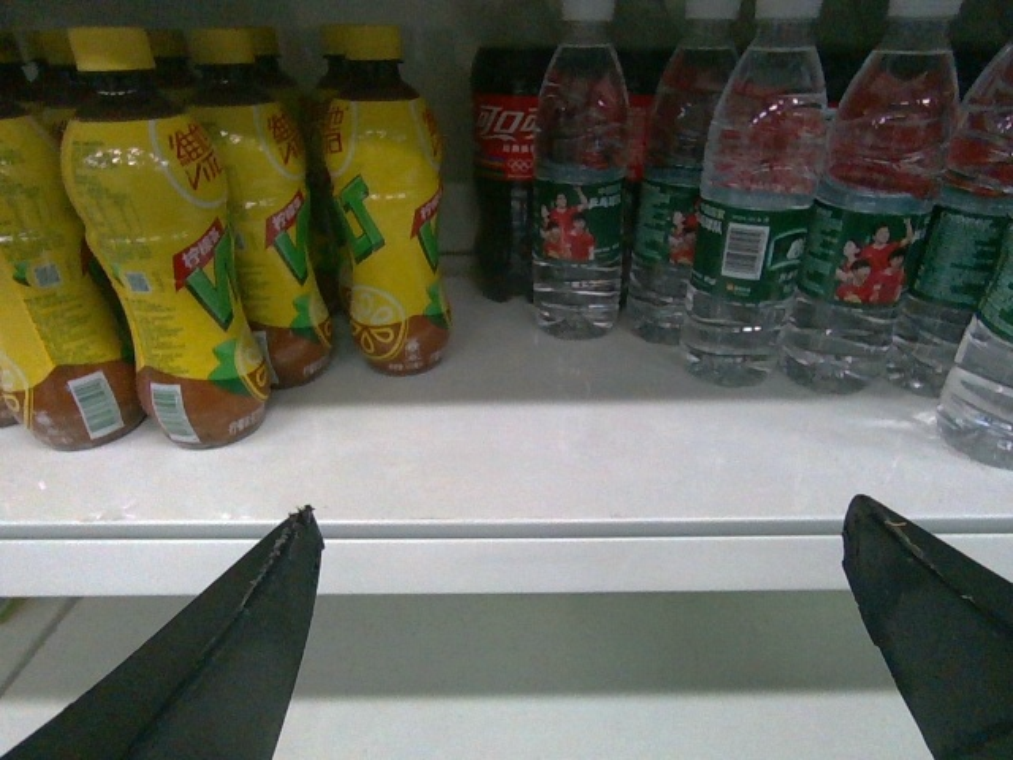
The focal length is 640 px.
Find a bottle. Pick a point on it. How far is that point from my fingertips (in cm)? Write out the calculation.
Where the fingertips would meet: pixel (580, 539), depth ≈ 10.0 cm
Bottle: pixel (152, 206), depth ≈ 27.9 cm
Forward = object depth − fingertip depth = 27.9 − 10.0 = 17.9 cm
Right of the fingertips ≈ -17.5 cm
Down from the fingertips ≈ -10.7 cm
Straight-line distance = √(forward² + right² + down²) = √(17.9² + (-17.5)² + (-10.7)²) = 27.2 cm
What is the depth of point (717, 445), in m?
0.359
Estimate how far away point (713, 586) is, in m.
0.308
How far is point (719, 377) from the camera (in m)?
0.411
